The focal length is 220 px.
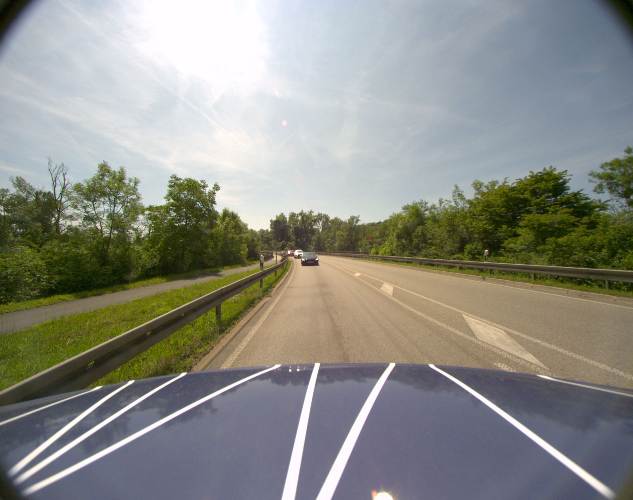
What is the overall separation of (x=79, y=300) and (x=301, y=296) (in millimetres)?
8276

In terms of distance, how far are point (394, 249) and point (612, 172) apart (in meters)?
26.5

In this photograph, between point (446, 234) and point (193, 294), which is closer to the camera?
point (193, 294)

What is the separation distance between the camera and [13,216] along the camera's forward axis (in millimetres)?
49118

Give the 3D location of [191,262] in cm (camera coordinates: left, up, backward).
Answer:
(905, -69, -1599)

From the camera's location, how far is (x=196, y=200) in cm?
1633

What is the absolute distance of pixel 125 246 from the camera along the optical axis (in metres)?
11.9

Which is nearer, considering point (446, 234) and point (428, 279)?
point (428, 279)

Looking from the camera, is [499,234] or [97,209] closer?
[97,209]

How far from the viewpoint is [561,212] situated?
11497 millimetres

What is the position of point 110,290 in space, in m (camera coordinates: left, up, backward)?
(9.24, -1.70, -9.93)

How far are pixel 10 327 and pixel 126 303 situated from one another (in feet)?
8.33

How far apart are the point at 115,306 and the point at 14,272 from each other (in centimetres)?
445

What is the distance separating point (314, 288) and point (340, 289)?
1181mm

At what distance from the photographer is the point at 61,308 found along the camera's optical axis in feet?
24.2

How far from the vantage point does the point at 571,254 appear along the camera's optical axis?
379 inches

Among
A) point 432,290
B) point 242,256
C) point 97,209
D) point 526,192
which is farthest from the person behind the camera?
point 242,256

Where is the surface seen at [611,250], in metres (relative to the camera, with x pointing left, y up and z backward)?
(-10.79, 0.08, -8.17)

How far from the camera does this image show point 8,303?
7421mm

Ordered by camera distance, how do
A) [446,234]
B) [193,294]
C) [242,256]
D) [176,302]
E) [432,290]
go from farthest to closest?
[242,256]
[446,234]
[432,290]
[193,294]
[176,302]

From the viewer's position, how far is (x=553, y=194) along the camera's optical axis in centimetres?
1326

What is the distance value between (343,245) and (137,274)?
52.9m

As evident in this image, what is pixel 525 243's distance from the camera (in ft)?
39.1
